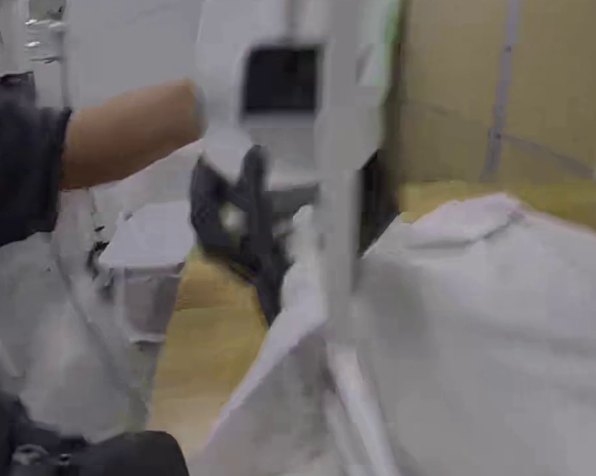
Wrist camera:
[request] Using depth, how far is pixel [494, 440] from pixel [175, 411]?
[reply] About 220 mm.
[request] distance from camera to pixel [430, 101]?
[reply] About 1606 mm.
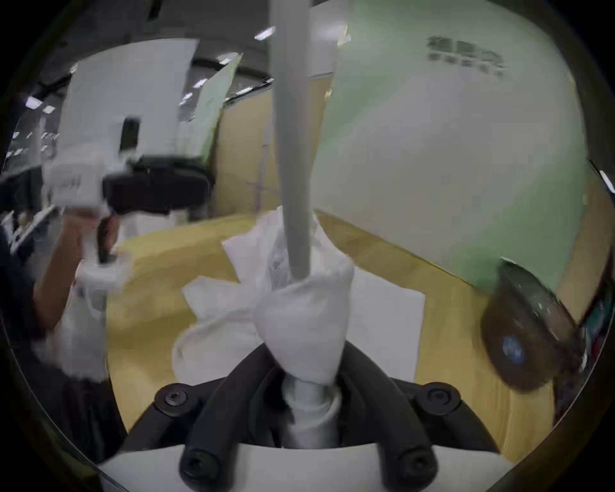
[request] Using depth, how far is pixel [371, 107] from pixel [448, 231]?
[reply] About 531 mm.
[request] distance from camera to pixel [456, 214]?
[reply] About 443 mm.
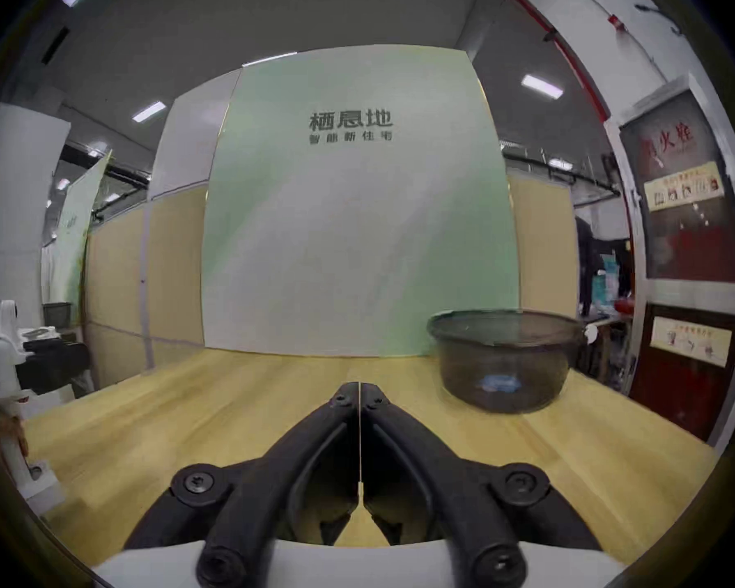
[request] Using depth, how far is pixel [555, 384] from pixel [331, 301]?
[reply] About 618 mm.
[request] distance from camera to pixel [376, 207]?
[reply] About 697 mm.
